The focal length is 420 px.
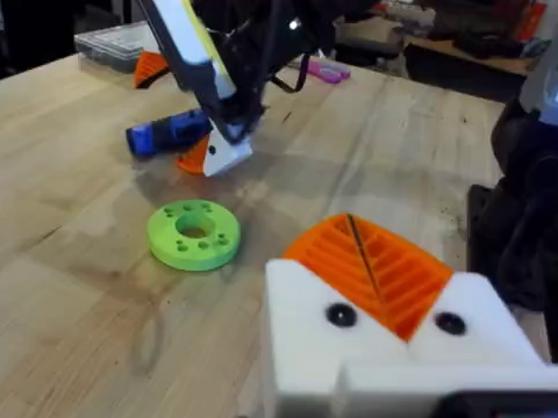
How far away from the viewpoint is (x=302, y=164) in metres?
0.57

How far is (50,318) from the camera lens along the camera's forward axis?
0.32m

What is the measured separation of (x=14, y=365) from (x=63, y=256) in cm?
11.1

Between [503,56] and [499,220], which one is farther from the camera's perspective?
[503,56]

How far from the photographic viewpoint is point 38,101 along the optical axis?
1.943 ft

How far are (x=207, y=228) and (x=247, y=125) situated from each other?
118 millimetres

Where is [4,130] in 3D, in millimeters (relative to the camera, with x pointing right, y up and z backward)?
(-351, 100, -516)

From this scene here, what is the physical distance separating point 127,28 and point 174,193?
20.01 inches

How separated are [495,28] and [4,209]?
7.158ft

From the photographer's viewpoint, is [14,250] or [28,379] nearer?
[28,379]

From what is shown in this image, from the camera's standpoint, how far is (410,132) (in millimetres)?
708

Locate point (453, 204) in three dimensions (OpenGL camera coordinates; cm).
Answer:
(21.8, 0.5, -55.1)

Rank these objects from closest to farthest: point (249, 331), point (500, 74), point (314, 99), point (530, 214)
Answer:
point (249, 331) → point (530, 214) → point (314, 99) → point (500, 74)

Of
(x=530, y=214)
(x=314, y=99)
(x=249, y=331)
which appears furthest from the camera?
(x=314, y=99)

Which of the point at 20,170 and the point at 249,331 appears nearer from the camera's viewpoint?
the point at 249,331

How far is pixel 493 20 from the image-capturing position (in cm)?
199.9

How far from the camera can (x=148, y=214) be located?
1.428 feet

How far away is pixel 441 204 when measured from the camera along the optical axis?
1.791 ft

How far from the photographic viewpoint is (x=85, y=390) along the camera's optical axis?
0.28m

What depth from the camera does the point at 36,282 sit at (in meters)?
0.34

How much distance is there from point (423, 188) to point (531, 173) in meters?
0.17

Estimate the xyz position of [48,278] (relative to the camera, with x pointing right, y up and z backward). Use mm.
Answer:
(-197, -59, -346)

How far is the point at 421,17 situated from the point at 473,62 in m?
0.30
